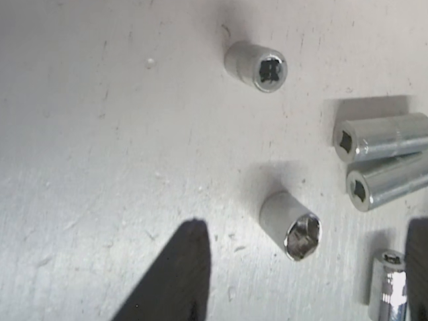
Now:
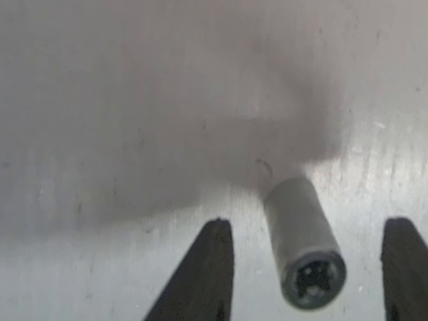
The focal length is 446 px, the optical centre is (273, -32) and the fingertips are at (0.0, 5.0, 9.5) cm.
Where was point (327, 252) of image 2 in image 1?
[277, 56]
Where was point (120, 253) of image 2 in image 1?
[130, 81]
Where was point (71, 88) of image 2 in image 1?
out of view
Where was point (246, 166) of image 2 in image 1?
[215, 28]
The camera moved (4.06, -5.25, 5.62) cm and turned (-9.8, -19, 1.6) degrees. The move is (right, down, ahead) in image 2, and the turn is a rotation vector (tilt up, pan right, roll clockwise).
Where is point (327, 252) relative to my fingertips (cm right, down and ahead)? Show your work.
Match in image 1: (277, 56)
Lens distortion: small
Corrected for the turn = (277, 56) rotated by (9.8, 19, -1.6) degrees = (431, -21)
Parallax in y = -21 − 252 = -273 px
Pixels from centre = -21 − (-32) = 11 px
Depth = (focal length × move down − pixels from centre × move ahead) / parallax = (446 × (-5.25) − 11 × 5.62) / (-273) = (-2341.5 − 61.82) / (-273) = -2403.32 / (-273) = 8.8 cm
Right of the camera ≈ 1.0 cm
Down from the camera ≈ 5.2 cm
Offset = (right, down, depth) − fingertips = (1.0, 5.2, 8.8) − (0.0, 5.0, 9.5) = (1.0, 0.2, -0.7) cm
Would closing now pinch that exact spot? yes
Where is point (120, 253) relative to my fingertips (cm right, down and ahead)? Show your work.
Match in image 1: (130, 81)
Lens distortion: small
Corrected for the turn = (130, 81) rotated by (9.8, 19, -1.6) degrees = (286, 0)
Parallax in y = 0 − 253 = -253 px
Pixels from centre = 0 − (-32) = 32 px
Depth = (focal length × move down − pixels from centre × move ahead) / parallax = (446 × (-5.25) − 32 × 5.62) / (-253) = (-2341.5 − 179.84) / (-253) = -2521.34 / (-253) = 10.0 cm
Right of the camera ≈ -3.5 cm
Down from the camera ≈ 6.0 cm
Offset = (right, down, depth) − fingertips = (-3.5, 6.0, 10.0) − (0.0, 5.0, 9.5) = (-3.5, 1.0, 0.5) cm
Would closing now pinch that exact spot? maybe
